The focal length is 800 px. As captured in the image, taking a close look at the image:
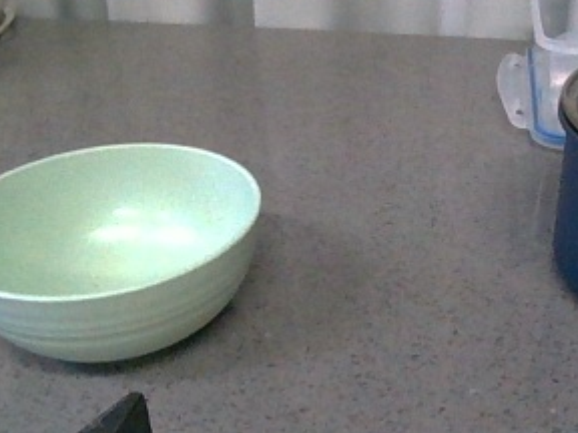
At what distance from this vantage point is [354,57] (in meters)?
0.718

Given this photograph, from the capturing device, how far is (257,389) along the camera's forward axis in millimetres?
340

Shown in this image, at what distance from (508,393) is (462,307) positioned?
6.4cm

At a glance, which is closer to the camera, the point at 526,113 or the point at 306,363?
the point at 306,363

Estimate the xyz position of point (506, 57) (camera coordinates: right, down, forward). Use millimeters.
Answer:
(190, -140, 683)

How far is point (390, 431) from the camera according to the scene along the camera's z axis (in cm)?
31.2

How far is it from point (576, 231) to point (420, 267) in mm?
86

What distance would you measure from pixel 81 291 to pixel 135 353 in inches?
3.05

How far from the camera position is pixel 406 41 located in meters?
0.751

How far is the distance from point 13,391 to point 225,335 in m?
0.092

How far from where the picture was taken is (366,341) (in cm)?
36.3

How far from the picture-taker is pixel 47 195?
0.408 metres

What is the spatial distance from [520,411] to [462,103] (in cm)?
34.2

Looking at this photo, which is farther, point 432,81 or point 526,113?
point 432,81

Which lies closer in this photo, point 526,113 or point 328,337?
point 328,337

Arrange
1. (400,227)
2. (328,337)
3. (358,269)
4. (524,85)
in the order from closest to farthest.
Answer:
(328,337)
(358,269)
(400,227)
(524,85)

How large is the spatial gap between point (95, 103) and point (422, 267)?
0.338 m

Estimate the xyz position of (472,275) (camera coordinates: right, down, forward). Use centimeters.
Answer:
(9.5, 3.1, 40.4)

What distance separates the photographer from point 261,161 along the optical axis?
539mm

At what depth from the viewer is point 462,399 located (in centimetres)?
32.4

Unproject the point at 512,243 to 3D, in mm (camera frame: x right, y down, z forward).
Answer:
(123, 15, 427)

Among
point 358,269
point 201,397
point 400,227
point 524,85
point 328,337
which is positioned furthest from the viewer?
point 524,85

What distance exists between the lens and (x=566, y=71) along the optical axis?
507mm
